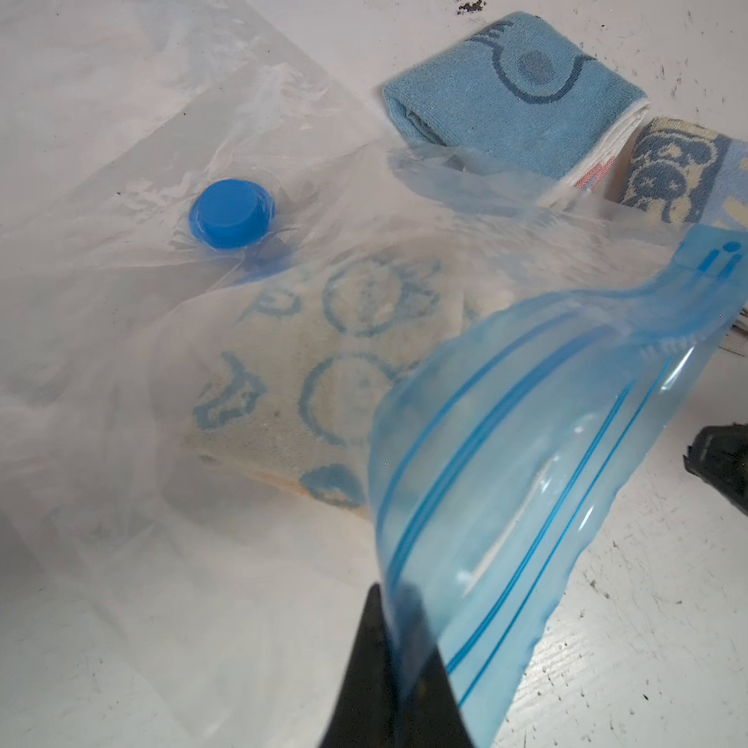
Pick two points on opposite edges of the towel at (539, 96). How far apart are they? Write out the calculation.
True size ≈ 15.9 cm
Opposite edges: (418, 65), (639, 123)
Apparent size = sqrt((639 - 418)^2 + (123 - 65)^2) = 228 px
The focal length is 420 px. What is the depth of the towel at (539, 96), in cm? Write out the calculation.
Distance = focal length * true size / apparent size = 420 * 15.9 / 228 = 29.3 cm
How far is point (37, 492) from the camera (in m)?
0.223
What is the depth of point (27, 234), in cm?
25.7
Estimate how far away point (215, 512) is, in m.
0.230
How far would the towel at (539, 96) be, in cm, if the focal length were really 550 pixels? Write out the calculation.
Distance = focal length * true size / apparent size = 550 * 15.9 / 228 = 38.4 cm
